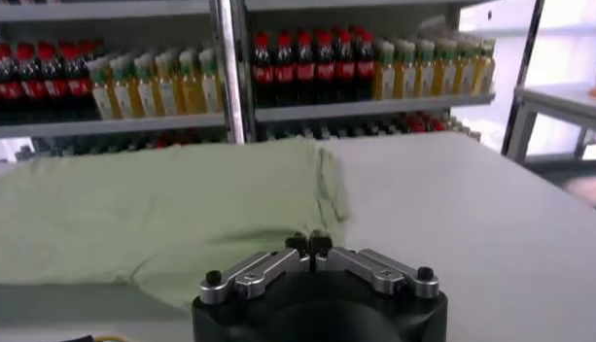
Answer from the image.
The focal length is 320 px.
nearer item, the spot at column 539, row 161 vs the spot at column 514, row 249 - the spot at column 514, row 249
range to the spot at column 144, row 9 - 99.4 centimetres
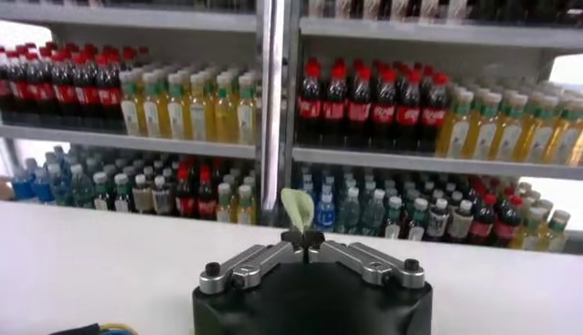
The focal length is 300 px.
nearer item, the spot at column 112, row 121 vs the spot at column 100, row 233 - the spot at column 100, row 233
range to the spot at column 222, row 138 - 93.8 centimetres
